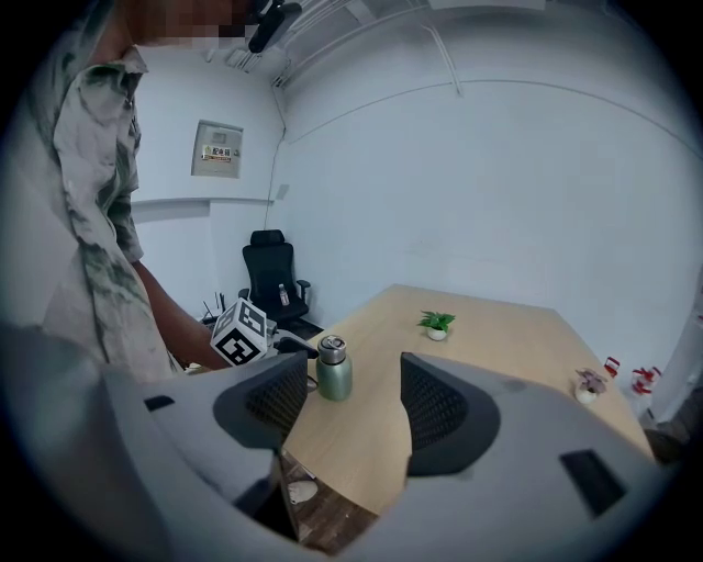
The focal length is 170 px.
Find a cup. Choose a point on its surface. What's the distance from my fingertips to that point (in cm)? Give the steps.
Where the fingertips would meet: pixel (342, 353), depth ≈ 10.7 cm
Cup: pixel (332, 370), depth ≈ 30.4 cm
Forward = object depth - fingertip depth = 30.4 - 10.7 = 19.7 cm
Right of the fingertips ≈ -3.4 cm
Down from the fingertips ≈ 13.7 cm
Distance = √(forward² + right² + down²) = √(19.7² + (-3.4)² + 13.7²) = 24.2 cm
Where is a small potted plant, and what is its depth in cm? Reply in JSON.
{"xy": [438, 324], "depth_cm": 50.5}
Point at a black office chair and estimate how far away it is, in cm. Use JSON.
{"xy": [271, 276], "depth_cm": 183.3}
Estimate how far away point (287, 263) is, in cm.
194.1
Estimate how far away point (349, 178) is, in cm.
135.5
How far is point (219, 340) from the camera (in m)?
0.201
